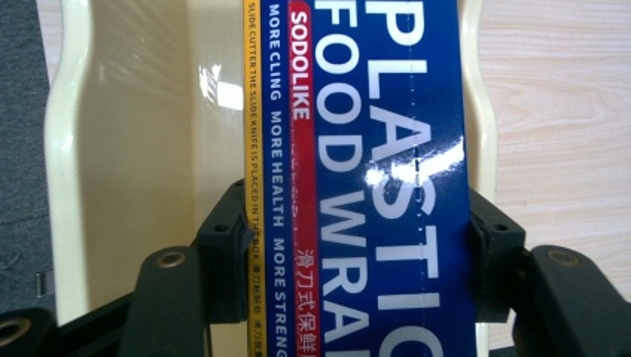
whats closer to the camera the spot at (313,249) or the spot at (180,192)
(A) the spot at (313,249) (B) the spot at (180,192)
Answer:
A
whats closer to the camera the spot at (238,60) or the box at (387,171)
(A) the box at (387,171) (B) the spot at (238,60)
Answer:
A
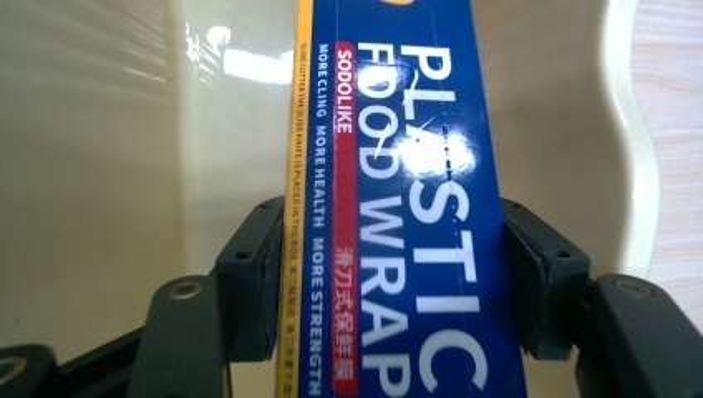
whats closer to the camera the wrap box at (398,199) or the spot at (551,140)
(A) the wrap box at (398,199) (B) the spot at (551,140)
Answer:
A
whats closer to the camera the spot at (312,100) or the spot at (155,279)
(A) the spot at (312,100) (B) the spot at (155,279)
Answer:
A
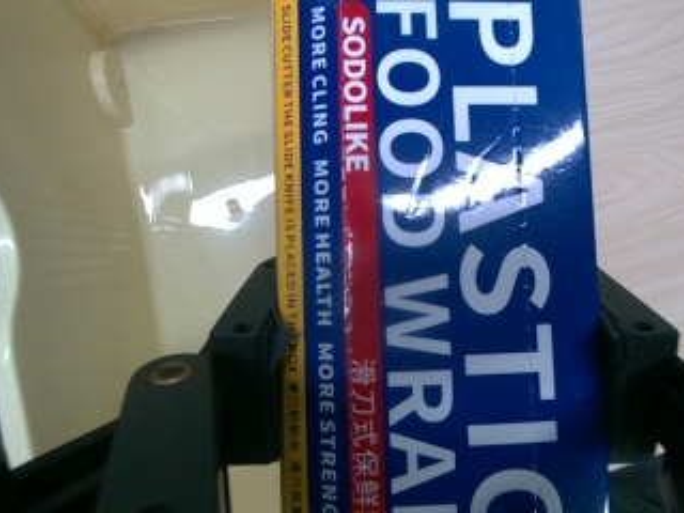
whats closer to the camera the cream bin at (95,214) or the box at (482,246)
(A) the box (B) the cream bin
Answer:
A
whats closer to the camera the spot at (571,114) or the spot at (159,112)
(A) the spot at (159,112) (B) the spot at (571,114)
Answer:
B
